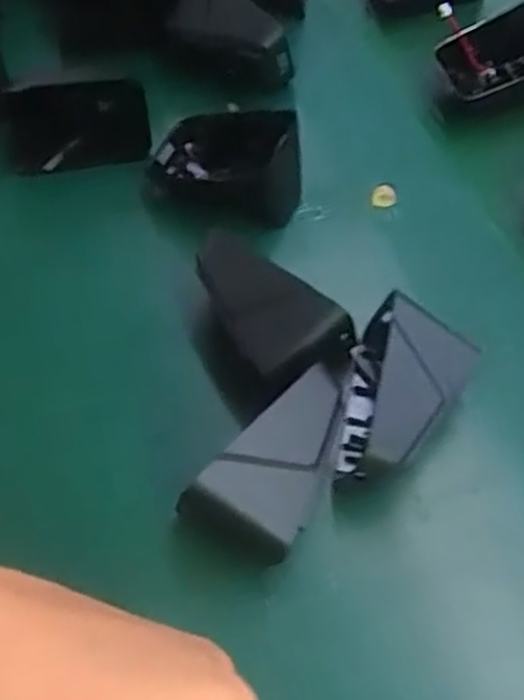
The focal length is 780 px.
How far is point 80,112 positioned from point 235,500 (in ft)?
0.71

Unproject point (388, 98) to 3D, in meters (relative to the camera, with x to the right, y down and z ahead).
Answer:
(0.066, -0.132, 0.404)

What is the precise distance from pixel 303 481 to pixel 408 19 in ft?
0.95

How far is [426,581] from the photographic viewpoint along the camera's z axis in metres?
0.28

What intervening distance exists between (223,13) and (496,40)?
5.46 inches

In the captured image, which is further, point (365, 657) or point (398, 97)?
point (398, 97)

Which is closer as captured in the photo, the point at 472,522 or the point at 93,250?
the point at 472,522

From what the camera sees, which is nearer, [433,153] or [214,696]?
[214,696]

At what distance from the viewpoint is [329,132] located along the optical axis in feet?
1.26

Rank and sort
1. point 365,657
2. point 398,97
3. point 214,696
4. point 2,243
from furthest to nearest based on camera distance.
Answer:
point 398,97
point 2,243
point 365,657
point 214,696

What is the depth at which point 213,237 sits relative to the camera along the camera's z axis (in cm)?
30.6

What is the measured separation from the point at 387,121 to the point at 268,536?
0.761 feet

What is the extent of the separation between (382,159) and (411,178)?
0.66 inches

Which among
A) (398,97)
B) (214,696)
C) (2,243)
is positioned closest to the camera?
(214,696)

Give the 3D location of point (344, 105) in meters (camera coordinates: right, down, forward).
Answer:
(0.043, -0.126, 0.397)

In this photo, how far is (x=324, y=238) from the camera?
0.35 meters

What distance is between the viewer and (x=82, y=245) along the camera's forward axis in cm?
36.5

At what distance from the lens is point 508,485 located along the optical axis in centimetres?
28.9

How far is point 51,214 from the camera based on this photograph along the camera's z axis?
14.37 inches

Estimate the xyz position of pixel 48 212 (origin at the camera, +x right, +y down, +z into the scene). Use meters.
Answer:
(-0.102, -0.066, 0.365)

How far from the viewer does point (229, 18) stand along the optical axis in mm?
369

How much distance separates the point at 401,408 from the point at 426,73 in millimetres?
225

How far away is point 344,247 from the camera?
0.35 meters
